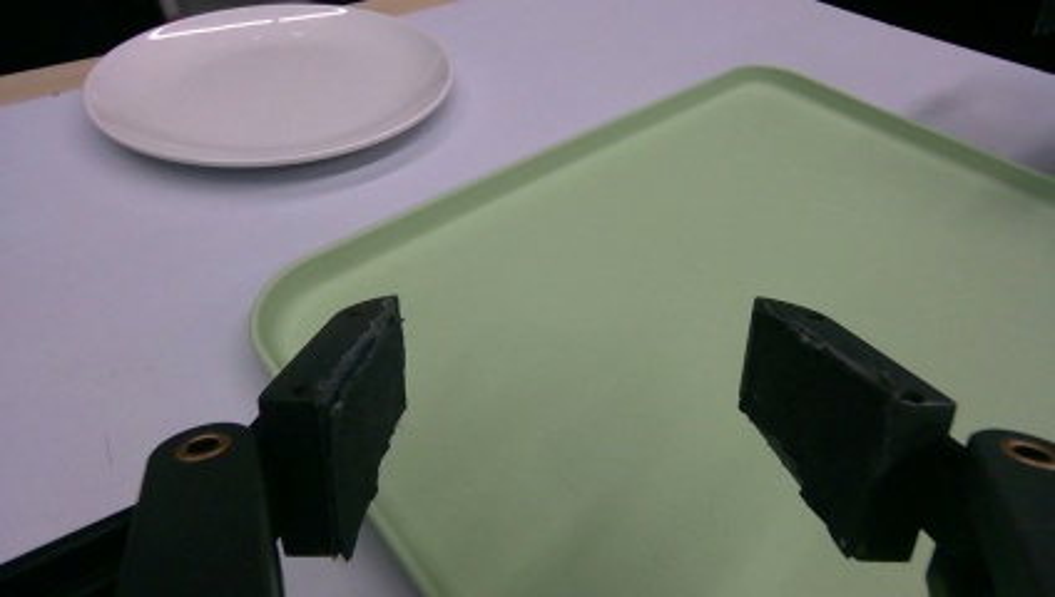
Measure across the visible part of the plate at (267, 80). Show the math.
Actual span ≈ 20.7 cm
Edges: (83, 87), (451, 87)
Span in pixels = 451 - 83 = 368 px
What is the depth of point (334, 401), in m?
0.069
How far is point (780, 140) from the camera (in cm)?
33.8
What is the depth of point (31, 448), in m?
0.181
